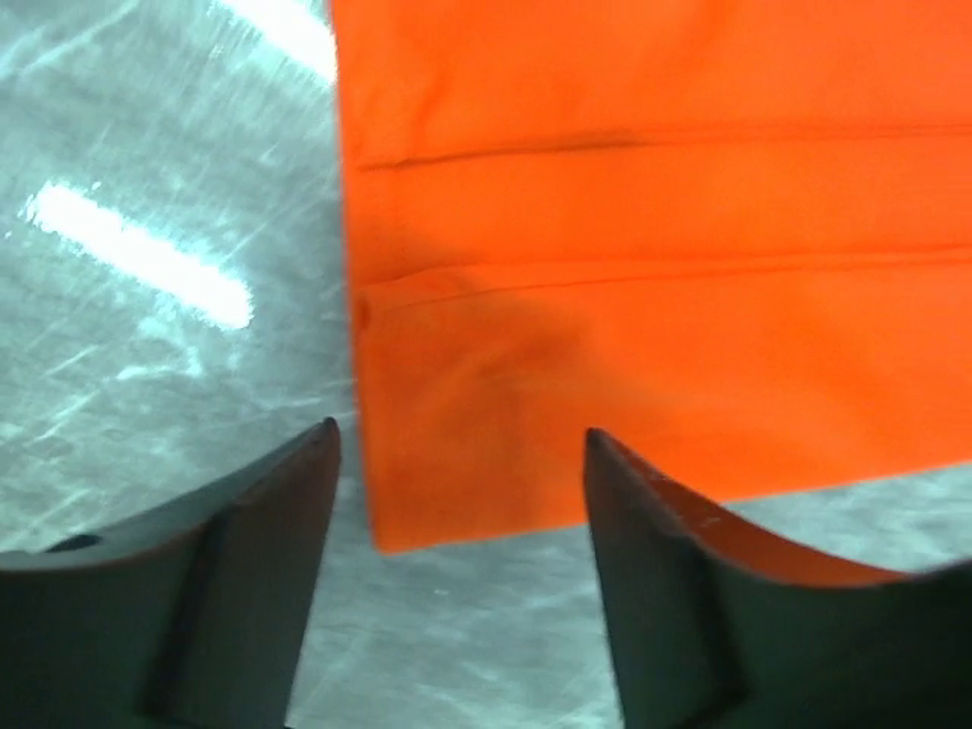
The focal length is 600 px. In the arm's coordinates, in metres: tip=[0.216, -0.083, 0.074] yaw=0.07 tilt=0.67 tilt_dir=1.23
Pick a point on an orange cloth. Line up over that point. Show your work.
Orange cloth: pixel (670, 224)
Going straight down, the gripper lands at: (418, 376)
Error right in the picture ≈ 0.090 m
Error up in the picture ≈ 0.050 m
Picture right, in the arm's axes = (cos(yaw), sin(yaw)) = (cos(0.07), sin(0.07)) = (0.998, 0.070)
Picture up, in the arm's axes = (-sin(yaw), cos(yaw)) = (-0.070, 0.998)
Move = error right × picture right + error up × picture up = 0.090 × (0.998, 0.070) + 0.050 × (-0.070, 0.998) = (0.086, 0.056) m
New position = tip + move = (0.216, -0.083) + (0.086, 0.056) = (0.302, -0.027) m
Length of the move = √(0.086² + 0.056²) = 0.103 m
Already lined up (within 0.02 m)? 0.103 ≥ 0.02, so no
